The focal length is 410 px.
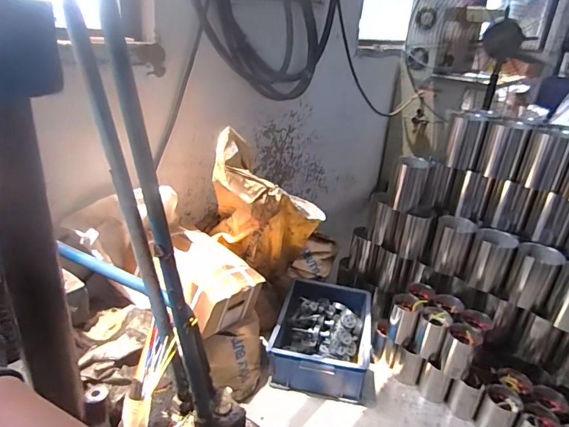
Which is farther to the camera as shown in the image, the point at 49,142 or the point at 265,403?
the point at 265,403

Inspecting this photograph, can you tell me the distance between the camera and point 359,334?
1344 millimetres

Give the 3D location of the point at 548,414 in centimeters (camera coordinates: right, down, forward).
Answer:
(69.6, 53.1, 108.6)

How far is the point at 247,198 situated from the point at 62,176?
46.9 cm

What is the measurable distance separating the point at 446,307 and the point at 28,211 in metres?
1.192

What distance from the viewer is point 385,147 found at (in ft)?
8.154

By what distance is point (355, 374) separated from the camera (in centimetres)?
117.9

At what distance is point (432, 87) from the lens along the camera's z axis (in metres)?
2.202

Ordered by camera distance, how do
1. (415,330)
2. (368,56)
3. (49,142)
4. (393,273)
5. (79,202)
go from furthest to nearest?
(368,56) → (393,273) → (415,330) → (79,202) → (49,142)

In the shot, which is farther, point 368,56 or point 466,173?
point 368,56

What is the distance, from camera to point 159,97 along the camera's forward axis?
47.86 inches

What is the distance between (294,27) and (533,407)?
140.5cm

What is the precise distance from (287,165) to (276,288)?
0.587m

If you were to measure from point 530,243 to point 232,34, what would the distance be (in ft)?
3.650

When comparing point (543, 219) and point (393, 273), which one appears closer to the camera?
point (543, 219)

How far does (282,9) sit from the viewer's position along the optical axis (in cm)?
141.1

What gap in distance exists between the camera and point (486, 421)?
1.133m

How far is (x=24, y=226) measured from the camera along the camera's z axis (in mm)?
459

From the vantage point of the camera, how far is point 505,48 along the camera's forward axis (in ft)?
5.272

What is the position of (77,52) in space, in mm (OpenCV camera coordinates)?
(-278, -217, 554)

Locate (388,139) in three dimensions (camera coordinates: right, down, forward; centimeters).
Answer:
(61.8, -44.3, 245.4)

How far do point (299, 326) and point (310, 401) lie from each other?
0.760ft

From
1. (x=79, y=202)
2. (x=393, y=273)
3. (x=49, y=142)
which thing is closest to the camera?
(x=49, y=142)
